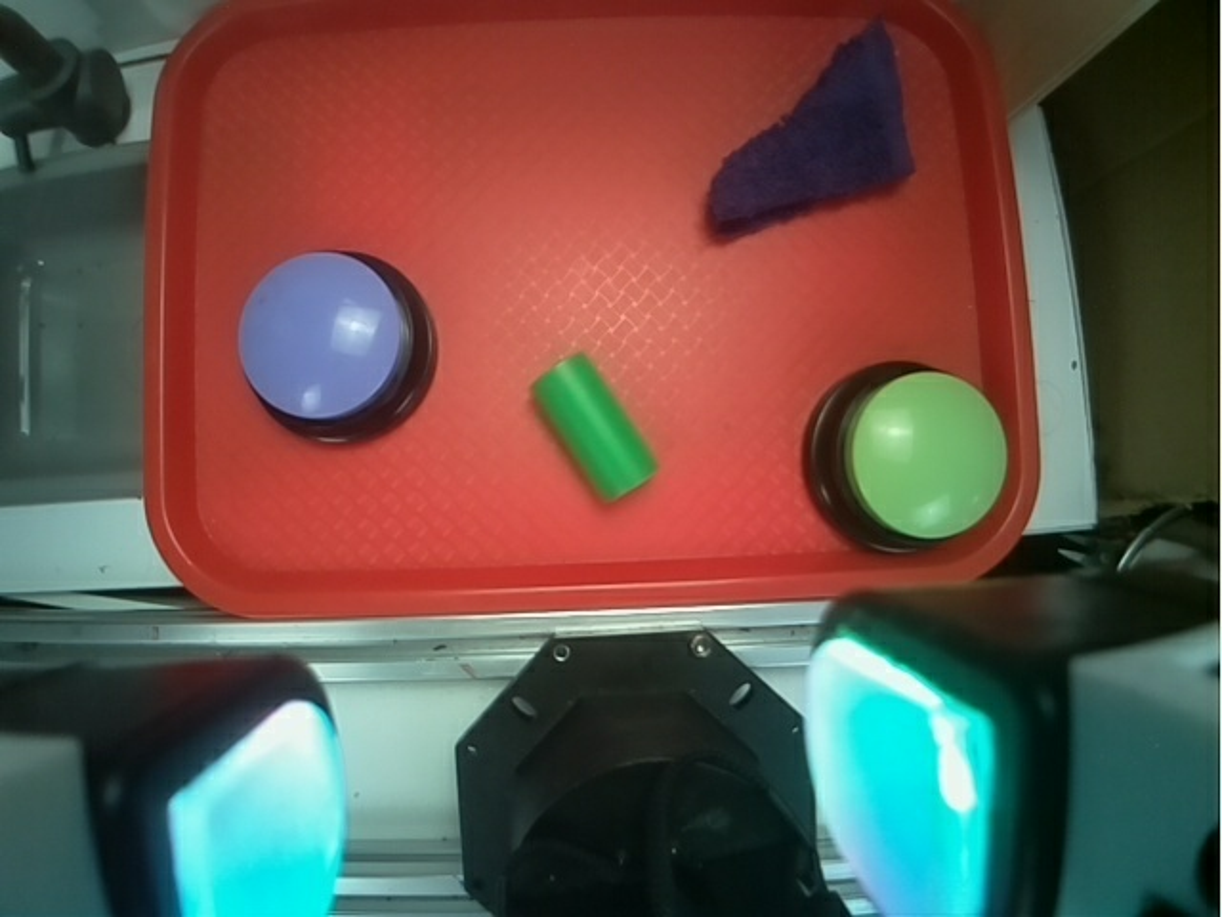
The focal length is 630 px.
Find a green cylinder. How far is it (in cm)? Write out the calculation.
Position in the image: (592, 426)
Endpoints: (551, 367), (636, 490)
Apparent span = √((636 - 551)² + (490 - 367)²) = 150 px
True span ≈ 6.5 cm
Depth = focal length · true span / apparent span = 630 · 6.5 / 150 = 27.3 cm
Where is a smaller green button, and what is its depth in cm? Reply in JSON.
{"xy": [925, 455], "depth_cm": 25.6}
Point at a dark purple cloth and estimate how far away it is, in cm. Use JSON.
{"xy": [818, 144], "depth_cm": 28.0}
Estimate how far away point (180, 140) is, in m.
0.283
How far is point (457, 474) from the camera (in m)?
0.286
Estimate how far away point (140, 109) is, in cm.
29.7
